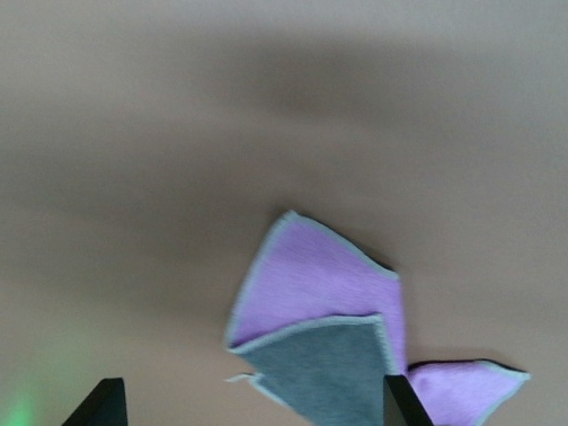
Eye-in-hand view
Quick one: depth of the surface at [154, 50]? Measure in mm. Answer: approximately 240 millimetres
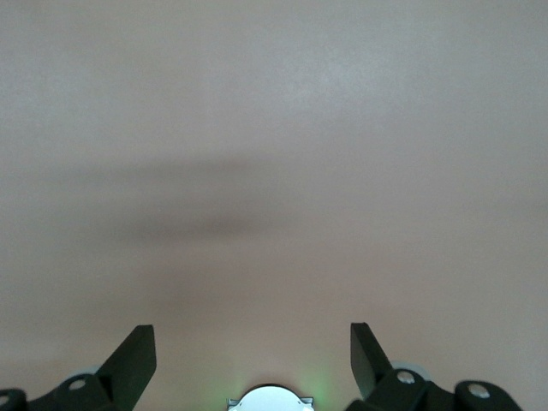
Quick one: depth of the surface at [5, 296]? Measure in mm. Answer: approximately 655 millimetres
